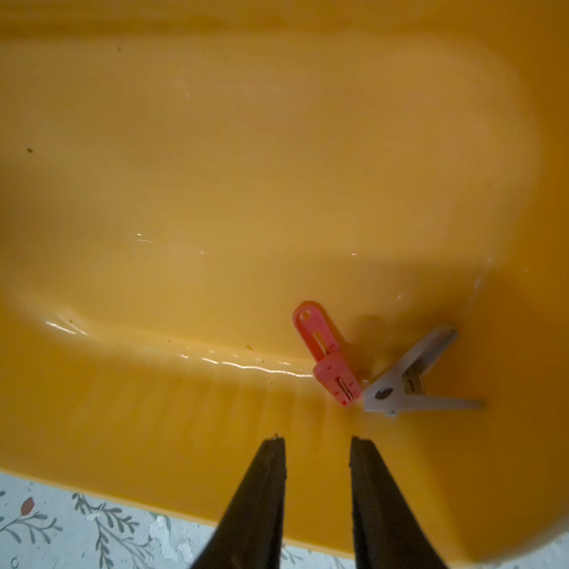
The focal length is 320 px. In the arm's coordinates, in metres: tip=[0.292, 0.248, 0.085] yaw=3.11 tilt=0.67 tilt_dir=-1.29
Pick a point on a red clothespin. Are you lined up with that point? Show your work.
Red clothespin: at (325, 353)
Spot straight below the gripper: (346, 414)
Gap right in the picture ~ -0.008 m
Gap up in the picture ~ 0.027 m
Picture right, in the arm's axes = (cos(yaw), sin(yaw)) = (cos(3.11), sin(3.11)) = (-1.000, 0.032)
Picture up, in the arm's axes = (-sin(yaw), cos(yaw)) = (-0.032, -1.000)
Move = gap right * picture right + gap up * picture up = -0.008 * (-1.000, 0.032) + 0.027 * (-0.032, -1.000) = (0.007, -0.027) m
Target = tip + move = (0.292, 0.248) + (0.007, -0.027) = (0.299, 0.221) m
Distance to move = sqrt(0.007**2 + (-0.027)**2) = 0.028 m
Lined up (within 0.02 m)? 0.028 >= 0.02, so no
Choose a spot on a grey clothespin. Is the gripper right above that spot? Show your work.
Grey clothespin: at (411, 378)
Spot straight below the gripper: (346, 414)
Gap right in the picture ~ 0.029 m
Gap up in the picture ~ 0.018 m
Picture right, in the arm's axes = (cos(yaw), sin(yaw)) = (cos(3.11), sin(3.11)) = (-1.000, 0.032)
Picture up, in the arm's axes = (-sin(yaw), cos(yaw)) = (-0.032, -1.000)
Move = gap right * picture right + gap up * picture up = 0.029 * (-1.000, 0.032) + 0.018 * (-0.032, -1.000) = (-0.030, -0.017) m
Target = tip + move = (0.292, 0.248) + (-0.030, -0.017) = (0.262, 0.231) m
Distance to move = sqrt((-0.030)**2 + (-0.017)**2) = 0.034 m
Lined up (within 0.02 m)? 0.034 >= 0.02, so no
